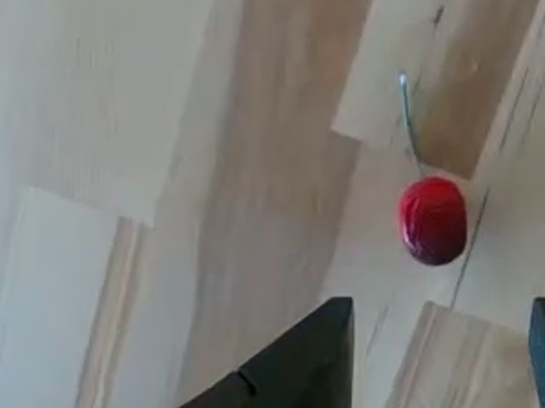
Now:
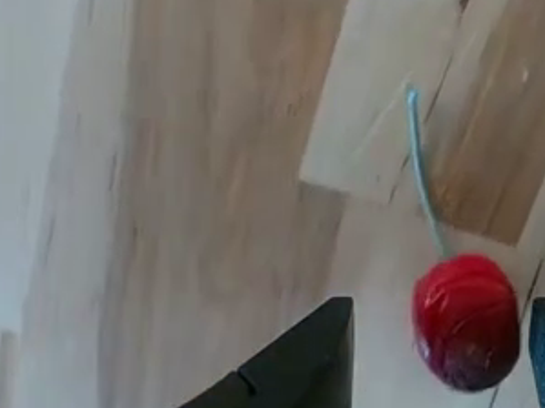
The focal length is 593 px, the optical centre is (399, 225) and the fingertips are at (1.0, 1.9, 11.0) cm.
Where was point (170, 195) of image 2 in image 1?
[252, 139]
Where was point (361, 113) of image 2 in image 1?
[372, 89]
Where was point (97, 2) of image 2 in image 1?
[219, 20]
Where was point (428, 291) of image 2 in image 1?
[410, 199]
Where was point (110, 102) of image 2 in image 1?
[221, 80]
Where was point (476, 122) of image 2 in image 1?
[444, 98]
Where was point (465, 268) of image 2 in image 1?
[436, 188]
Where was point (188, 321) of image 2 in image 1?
[257, 223]
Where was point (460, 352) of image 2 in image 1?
[427, 236]
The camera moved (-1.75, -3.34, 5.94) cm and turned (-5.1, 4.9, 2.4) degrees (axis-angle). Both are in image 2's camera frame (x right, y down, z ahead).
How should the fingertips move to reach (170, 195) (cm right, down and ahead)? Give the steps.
Same point in image 1: (252, 139)
Lens distortion: small
Corrected for the turn = (252, 139) rotated by (5.1, -4.9, -2.4) degrees = (189, 89)
Disparity in y = 89 - 195 = -106 px
Pixels from centre = 89 - 225 = -136 px
Depth = (focal length * move down - pixels from centre * move ahead) / disparity = (593 * (-3.34) - (-136) * 5.94) / (-106) = (-1980.62 - (-807.84)) / (-106) = -1172.78 / (-106) = 11.1 cm
Right of the camera = (x - centre x) * depth / focal length = (170 - 399) * 11.1 / 593 = -4.3 cm
Down from the camera = (y - centre y) * depth / focal length = (195 - 225) * 11.1 / 593 = -0.6 cm
From the fingertips = (right, down, depth) - fingertips = (-4.3, -0.6, 11.1) - (1.0, 1.9, 11.0) = (-5.3, -2.5, 0.1) cm
Between the fingers? no
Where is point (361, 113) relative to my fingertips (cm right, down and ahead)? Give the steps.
Same point in image 1: (372, 89)
Lens distortion: small
Corrected for the turn = (372, 89) rotated by (5.1, -4.9, -2.4) degrees = (313, 33)
Disparity in y = 33 - 113 = -80 px
Pixels from centre = 33 - 225 = -192 px
Depth = (focal length * move down - pixels from centre * move ahead) / disparity = (593 * (-3.34) - (-192) * 5.94) / (-80) = (-1980.62 - (-1140.48)) / (-80) = -840.14 / (-80) = 10.5 cm
Right of the camera = (x - centre x) * depth / focal length = (361 - 399) * 10.5 / 593 = -0.7 cm
Down from the camera = (y - centre y) * depth / focal length = (113 - 225) * 10.5 / 593 = -2.0 cm
From the fingertips = (right, down, depth) - fingertips = (-0.7, -2.0, 10.5) - (1.0, 1.9, 11.0) = (-1.7, -3.9, -0.5) cm
Between the fingers? no
